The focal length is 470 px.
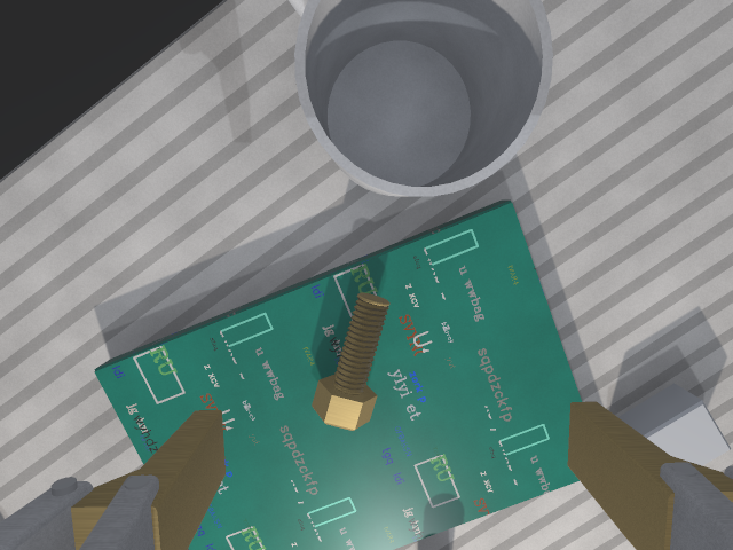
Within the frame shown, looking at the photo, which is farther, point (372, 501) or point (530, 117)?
point (372, 501)

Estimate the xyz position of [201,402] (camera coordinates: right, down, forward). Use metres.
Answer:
(-0.083, 0.064, 0.235)

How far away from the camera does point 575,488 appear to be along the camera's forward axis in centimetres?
26.3

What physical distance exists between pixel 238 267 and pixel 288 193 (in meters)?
0.046

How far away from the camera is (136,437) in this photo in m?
0.238

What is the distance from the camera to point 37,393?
250 millimetres

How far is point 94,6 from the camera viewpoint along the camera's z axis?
0.641 meters

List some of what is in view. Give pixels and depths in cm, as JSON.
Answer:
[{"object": "block", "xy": [678, 425], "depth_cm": 23.2}, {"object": "mug", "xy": [422, 87], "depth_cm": 22.3}, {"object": "book", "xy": [431, 377], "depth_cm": 23.4}, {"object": "bolt", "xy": [348, 387], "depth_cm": 21.3}]

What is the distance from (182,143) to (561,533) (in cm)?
29.5

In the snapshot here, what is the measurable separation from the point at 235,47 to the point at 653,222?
224mm

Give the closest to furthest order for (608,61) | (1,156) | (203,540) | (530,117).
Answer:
(530,117)
(608,61)
(203,540)
(1,156)

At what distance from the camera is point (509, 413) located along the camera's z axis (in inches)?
9.37

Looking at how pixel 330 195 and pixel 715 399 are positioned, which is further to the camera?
pixel 715 399

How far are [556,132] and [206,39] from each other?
17.4 cm

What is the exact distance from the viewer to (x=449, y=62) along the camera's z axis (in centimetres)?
22.1

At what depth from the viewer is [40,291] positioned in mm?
241

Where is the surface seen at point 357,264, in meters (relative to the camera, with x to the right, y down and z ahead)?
(-0.004, -0.005, 0.226)

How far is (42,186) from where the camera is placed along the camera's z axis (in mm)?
232
